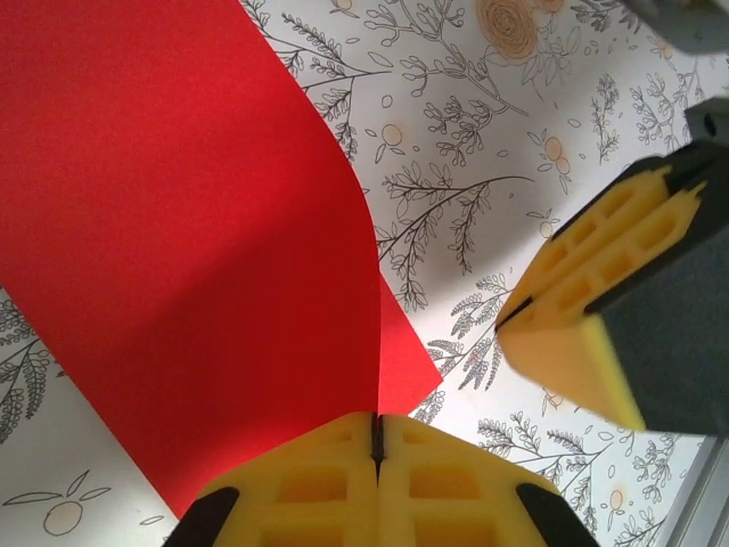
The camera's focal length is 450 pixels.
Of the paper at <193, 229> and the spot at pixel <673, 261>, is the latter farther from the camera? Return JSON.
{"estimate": false}
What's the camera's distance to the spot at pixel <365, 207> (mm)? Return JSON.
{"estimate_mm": 164}
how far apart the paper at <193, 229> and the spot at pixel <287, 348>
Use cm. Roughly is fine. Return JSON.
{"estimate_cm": 5}
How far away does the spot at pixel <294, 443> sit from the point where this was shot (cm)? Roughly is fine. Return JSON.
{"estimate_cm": 8}
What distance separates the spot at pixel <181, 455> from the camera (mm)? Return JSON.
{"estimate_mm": 128}
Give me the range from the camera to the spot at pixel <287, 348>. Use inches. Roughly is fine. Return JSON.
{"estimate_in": 6}
